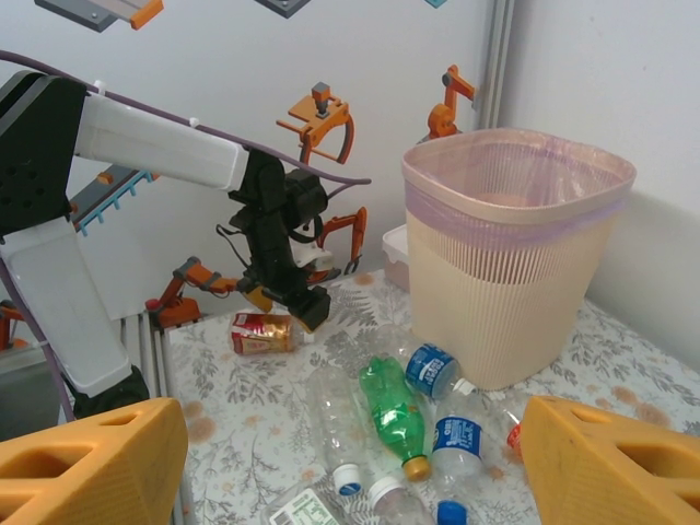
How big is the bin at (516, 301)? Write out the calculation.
Actual size ≈ 34.8 cm
Edge pixels: (444, 347), (534, 131)
Size in pixels = √((534 - 444)² + (347 - 131)²) = 234 px
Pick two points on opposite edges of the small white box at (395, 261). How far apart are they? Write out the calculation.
Actual size ≈ 10.8 cm
Edge pixels: (394, 229), (397, 285)
Size in pixels = √((397 - 394)² + (285 - 229)²) = 56 px
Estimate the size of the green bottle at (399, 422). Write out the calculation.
Actual size ≈ 16.6 cm
Edge pixels: (373, 357), (422, 479)
Size in pixels = √((422 - 373)² + (479 - 357)²) = 131 px
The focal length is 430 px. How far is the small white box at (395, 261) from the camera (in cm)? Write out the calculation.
Distance from the camera = focal length · actual size / size in pixels = 430 · 10.8 / 56 = 82.9 cm
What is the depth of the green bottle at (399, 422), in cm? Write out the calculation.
Distance from the camera = focal length · actual size / size in pixels = 430 · 16.6 / 131 = 54.5 cm
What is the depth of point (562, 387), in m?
0.616
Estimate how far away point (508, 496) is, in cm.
48.9
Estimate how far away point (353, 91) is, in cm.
76.8
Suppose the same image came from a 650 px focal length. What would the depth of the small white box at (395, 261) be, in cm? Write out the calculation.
Distance from the camera = focal length · actual size / size in pixels = 650 · 10.8 / 56 = 125.4 cm
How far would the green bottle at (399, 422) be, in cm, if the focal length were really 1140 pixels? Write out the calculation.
Distance from the camera = focal length · actual size / size in pixels = 1140 · 16.6 / 131 = 144.5 cm
